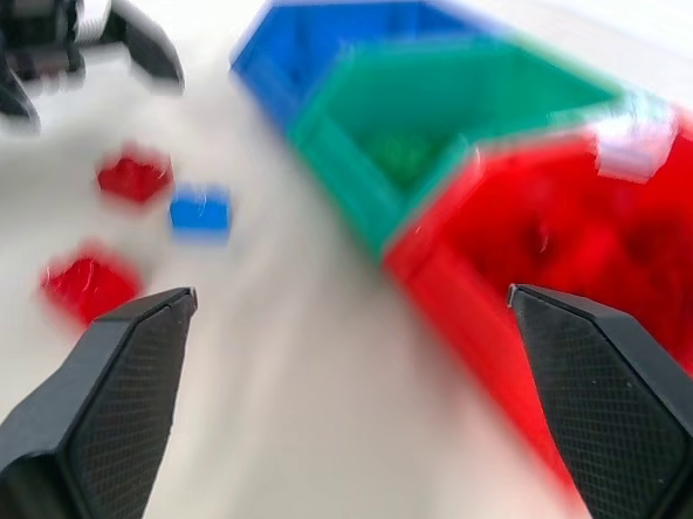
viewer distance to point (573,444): 8.0cm
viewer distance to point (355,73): 27.5cm
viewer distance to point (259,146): 33.2cm
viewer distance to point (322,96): 27.8cm
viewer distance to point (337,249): 26.2cm
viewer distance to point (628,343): 7.2cm
